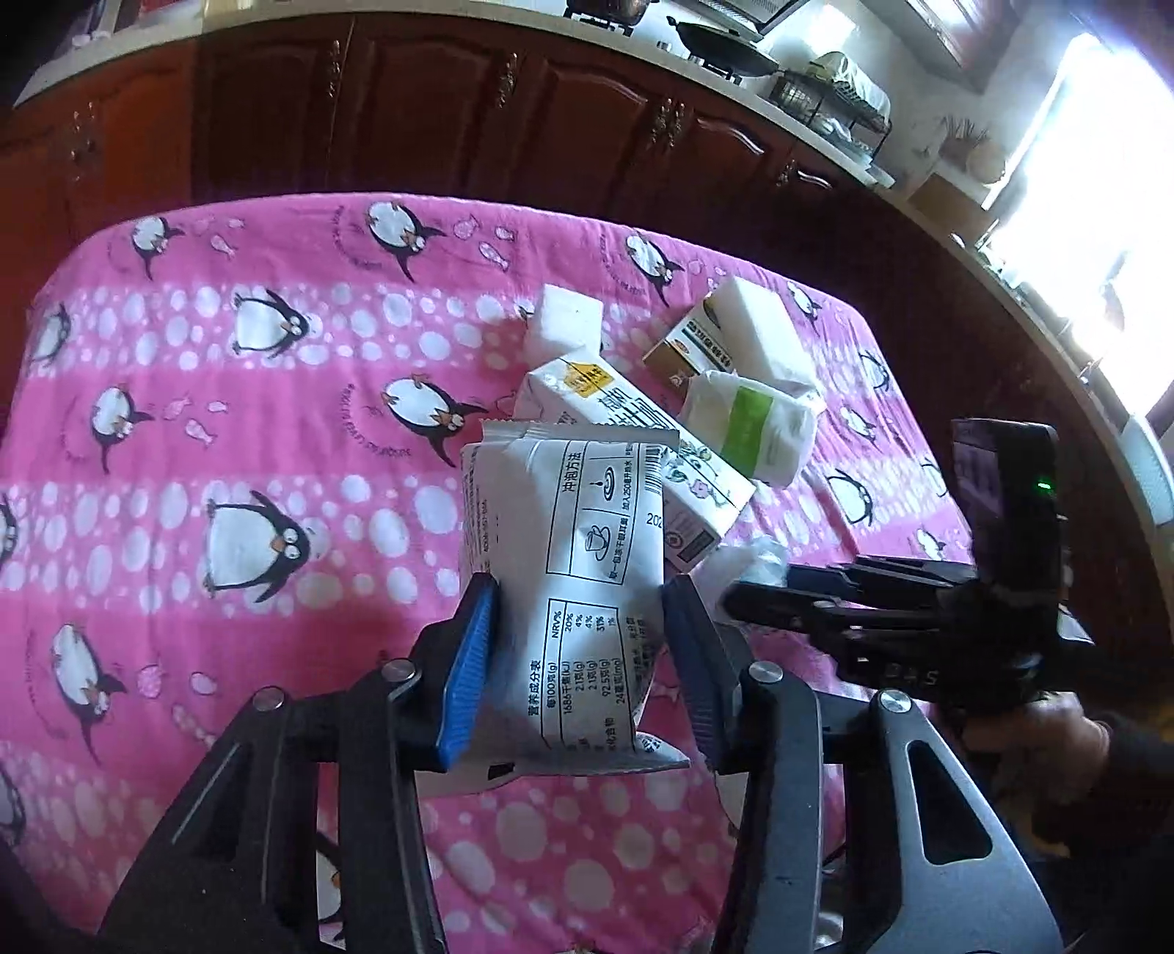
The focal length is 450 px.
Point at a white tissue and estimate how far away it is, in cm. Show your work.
Pixel: (569, 319)
Endpoints: (528, 323), (601, 342)
Size in the image = √((601 - 528)² + (342 - 323)²) = 75 px
True size ≈ 4.4 cm
Depth = focal length × true size / size in the image = 450 × 4.4 / 75 = 26.4 cm
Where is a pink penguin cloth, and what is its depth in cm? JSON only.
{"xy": [250, 395], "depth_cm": 19.1}
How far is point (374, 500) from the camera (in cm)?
18.7
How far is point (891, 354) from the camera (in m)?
1.169
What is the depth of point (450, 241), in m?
0.267
